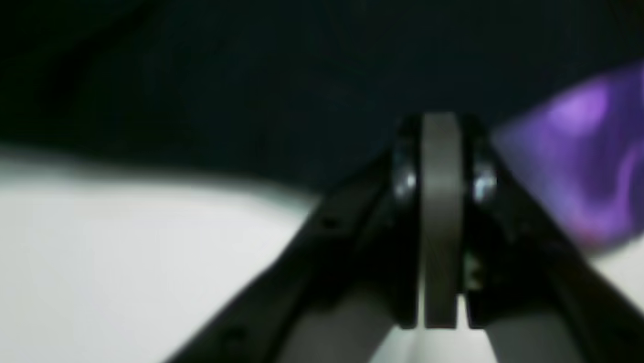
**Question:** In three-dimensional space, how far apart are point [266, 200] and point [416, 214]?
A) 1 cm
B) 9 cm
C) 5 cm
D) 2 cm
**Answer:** B) 9 cm

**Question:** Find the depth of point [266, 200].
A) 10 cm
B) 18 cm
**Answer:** B) 18 cm

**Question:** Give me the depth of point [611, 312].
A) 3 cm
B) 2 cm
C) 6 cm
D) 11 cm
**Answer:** C) 6 cm

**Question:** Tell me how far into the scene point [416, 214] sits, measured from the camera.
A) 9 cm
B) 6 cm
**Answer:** A) 9 cm

